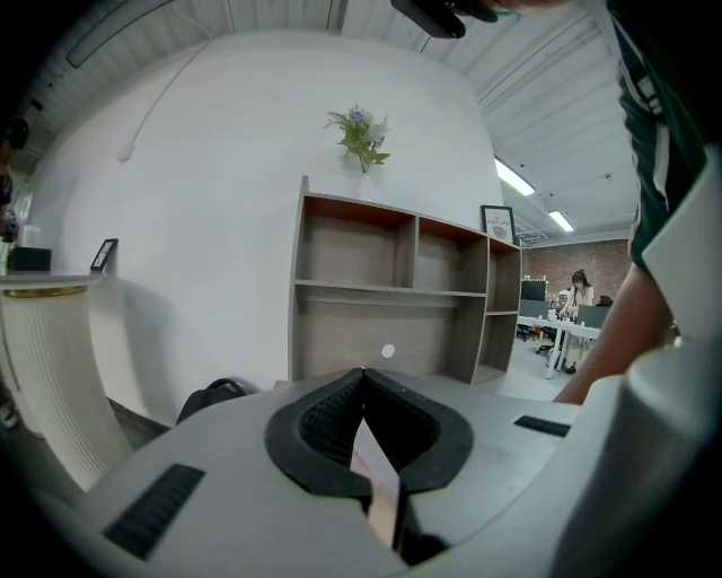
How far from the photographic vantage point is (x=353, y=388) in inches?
3.59

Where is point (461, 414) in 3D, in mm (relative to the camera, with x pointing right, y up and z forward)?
(39, -50, 52)

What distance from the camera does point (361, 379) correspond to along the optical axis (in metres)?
0.096

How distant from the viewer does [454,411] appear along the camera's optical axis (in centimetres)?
5.5

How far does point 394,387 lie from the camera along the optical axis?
3.14 inches

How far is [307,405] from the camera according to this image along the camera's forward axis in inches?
2.50

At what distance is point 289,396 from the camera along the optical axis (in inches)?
2.78

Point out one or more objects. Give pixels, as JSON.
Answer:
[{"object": "tan envelope", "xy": [385, 504]}]

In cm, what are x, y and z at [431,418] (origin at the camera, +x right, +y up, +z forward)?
(2.7, -5.0, 5.4)

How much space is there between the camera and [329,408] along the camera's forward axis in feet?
0.238

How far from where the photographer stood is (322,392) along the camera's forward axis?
7.5cm
